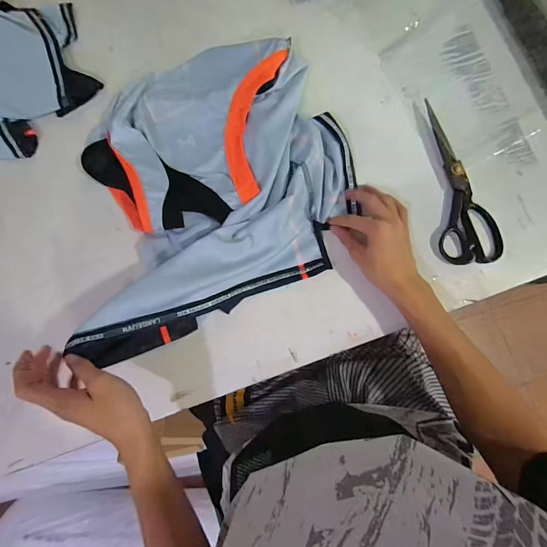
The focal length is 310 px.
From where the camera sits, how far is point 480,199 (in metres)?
0.434

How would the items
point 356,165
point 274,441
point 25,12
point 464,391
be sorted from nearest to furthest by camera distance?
point 464,391 → point 274,441 → point 356,165 → point 25,12

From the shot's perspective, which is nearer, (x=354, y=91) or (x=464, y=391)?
(x=464, y=391)

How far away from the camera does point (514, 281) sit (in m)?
0.409

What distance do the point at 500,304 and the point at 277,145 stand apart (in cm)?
117.6

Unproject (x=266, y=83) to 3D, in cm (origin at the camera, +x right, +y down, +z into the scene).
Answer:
(-1.1, -27.9, 45.4)

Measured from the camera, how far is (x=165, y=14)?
53.5 centimetres

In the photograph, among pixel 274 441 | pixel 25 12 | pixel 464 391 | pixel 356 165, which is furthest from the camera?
pixel 25 12

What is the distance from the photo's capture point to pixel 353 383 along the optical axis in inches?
17.92

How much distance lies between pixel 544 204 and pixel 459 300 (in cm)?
17.8

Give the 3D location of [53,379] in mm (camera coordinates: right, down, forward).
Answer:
(-250, 121, 351)

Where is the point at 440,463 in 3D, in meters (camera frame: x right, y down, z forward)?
(0.154, 0.175, 0.285)

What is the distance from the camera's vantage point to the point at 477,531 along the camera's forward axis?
22.7 cm

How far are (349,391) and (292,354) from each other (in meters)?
0.106

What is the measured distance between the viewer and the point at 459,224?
42.3 cm

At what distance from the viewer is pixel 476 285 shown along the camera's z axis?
0.413 metres

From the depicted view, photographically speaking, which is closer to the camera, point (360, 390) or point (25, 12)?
point (360, 390)

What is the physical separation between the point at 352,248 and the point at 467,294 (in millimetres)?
164

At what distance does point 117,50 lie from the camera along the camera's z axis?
529 mm

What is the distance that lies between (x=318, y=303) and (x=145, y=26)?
559mm

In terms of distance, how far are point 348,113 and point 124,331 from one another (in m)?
0.446

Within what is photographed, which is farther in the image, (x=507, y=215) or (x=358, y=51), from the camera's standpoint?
(x=358, y=51)

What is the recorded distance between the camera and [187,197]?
17.68 inches
